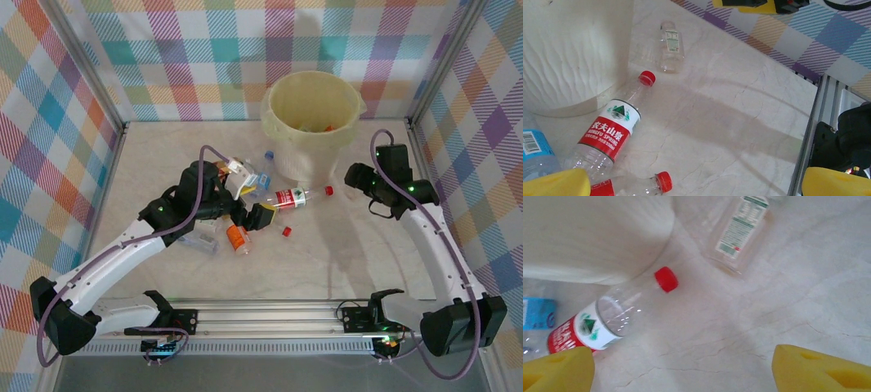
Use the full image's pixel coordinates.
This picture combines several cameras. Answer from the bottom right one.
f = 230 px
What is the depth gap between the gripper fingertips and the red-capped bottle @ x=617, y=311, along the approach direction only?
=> About 7.1 in.
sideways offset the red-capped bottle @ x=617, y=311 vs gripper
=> Left by 3.2 in.
